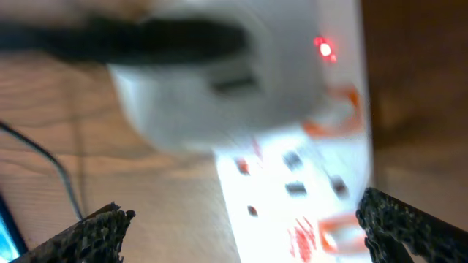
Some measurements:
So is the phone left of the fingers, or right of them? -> left
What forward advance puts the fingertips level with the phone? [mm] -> about 118 millimeters
